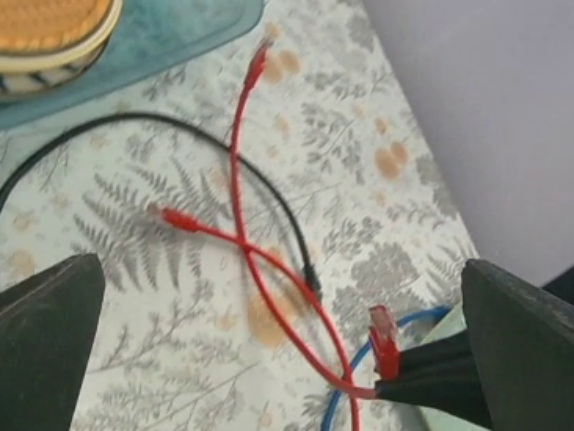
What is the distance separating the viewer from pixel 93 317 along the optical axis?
0.15 meters

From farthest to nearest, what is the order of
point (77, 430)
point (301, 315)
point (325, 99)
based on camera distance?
1. point (325, 99)
2. point (301, 315)
3. point (77, 430)

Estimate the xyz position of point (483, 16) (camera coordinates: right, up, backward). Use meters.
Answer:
(0.245, 0.248, -0.759)

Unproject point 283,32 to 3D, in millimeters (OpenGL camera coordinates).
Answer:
(-4, 199, -664)

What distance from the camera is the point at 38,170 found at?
0.41 metres

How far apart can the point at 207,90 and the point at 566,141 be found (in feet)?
1.43

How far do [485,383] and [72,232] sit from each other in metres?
0.33

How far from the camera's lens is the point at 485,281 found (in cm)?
13.3

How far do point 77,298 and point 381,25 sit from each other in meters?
0.79

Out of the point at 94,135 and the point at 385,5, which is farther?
the point at 385,5

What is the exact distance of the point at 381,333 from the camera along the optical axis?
257 mm

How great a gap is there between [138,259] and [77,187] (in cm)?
6.5

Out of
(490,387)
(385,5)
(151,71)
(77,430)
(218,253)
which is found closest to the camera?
(490,387)

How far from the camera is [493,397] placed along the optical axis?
0.13 meters

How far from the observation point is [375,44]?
0.80 m

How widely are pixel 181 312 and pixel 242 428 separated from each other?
0.09m

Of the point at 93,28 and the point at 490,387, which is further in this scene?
the point at 93,28

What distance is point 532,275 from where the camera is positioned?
77.1 cm

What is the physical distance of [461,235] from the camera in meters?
0.75

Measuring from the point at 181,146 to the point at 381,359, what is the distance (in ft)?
0.95

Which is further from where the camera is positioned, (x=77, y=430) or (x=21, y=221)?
(x=21, y=221)

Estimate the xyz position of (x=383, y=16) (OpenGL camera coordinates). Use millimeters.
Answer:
(134, 277, -847)

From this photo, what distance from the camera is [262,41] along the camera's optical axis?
24.87 inches
